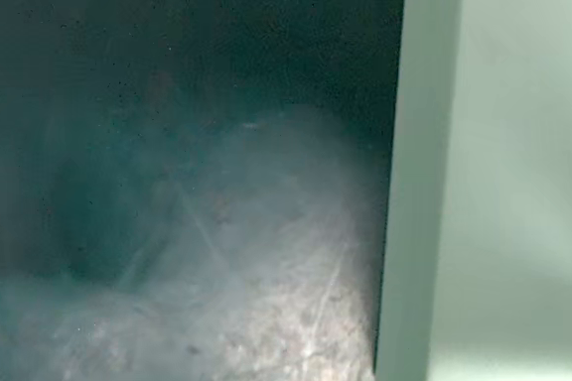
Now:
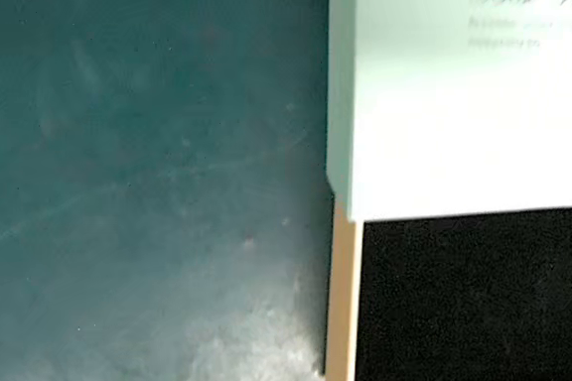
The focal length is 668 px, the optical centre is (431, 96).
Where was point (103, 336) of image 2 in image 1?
out of view
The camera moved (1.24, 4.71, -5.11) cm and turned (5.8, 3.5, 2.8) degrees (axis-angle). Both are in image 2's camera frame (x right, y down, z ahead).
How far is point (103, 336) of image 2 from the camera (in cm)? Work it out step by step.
In image 1: out of view, so can't triangulate
Depth by eye ~ 16.6 cm
